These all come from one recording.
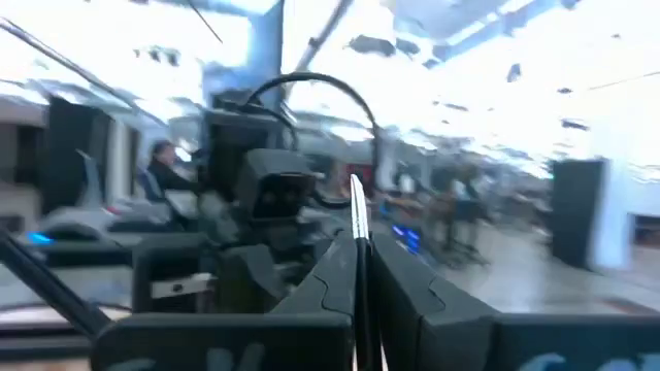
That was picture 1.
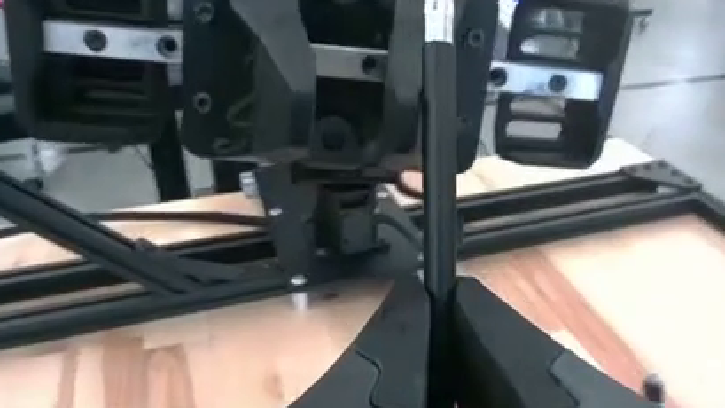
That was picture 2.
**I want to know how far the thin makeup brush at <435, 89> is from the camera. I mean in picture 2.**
Relative to the camera, the thin makeup brush at <435, 89> sits at a depth of 0.3 feet.

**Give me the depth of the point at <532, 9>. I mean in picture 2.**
Along the camera's viewing axis, the point at <532, 9> is 0.6 feet out.

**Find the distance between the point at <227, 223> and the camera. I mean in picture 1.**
The distance from the camera to the point at <227, 223> is 0.8 feet.

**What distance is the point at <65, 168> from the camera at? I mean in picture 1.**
The point at <65, 168> sits 10.9 feet from the camera.

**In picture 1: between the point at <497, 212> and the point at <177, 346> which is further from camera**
When the point at <497, 212> and the point at <177, 346> are compared by camera distance, the farther is the point at <497, 212>.

